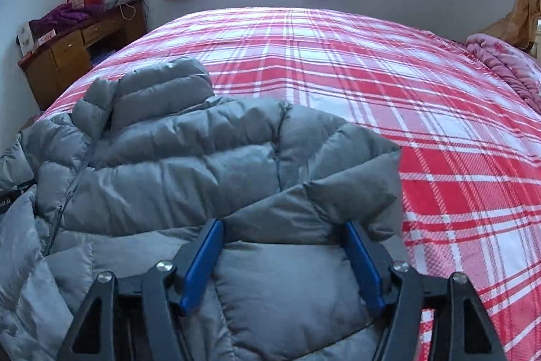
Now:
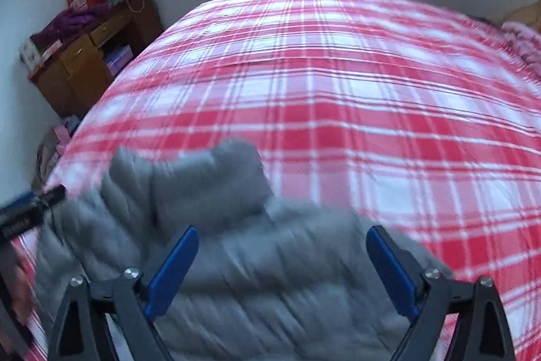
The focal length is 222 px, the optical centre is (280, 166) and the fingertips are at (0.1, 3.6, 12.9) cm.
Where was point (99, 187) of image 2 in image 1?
[70, 112]
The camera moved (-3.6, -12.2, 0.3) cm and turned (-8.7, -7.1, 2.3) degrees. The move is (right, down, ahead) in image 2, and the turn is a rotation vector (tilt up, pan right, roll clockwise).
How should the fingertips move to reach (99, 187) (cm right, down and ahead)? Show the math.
Same point in image 1: (70, 112)
Lens distortion: too large to triangulate
Depth ≈ 20.6 cm
Right of the camera ≈ -22.5 cm
Down from the camera ≈ 2.7 cm
Offset = (right, down, depth) - fingertips = (-22.5, 2.7, 20.6) - (0.1, 3.6, 12.9) = (-22.6, -0.9, 7.7) cm
Between the fingers? no
